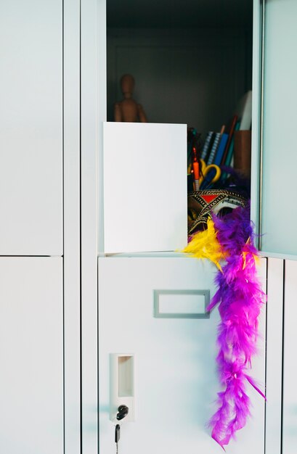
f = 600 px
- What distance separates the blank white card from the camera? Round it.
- 40 inches
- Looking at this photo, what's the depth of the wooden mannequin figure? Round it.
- 46 inches
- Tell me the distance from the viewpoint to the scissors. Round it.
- 45 inches
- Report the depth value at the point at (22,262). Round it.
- 38 inches
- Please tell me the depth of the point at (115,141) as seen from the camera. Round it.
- 39 inches
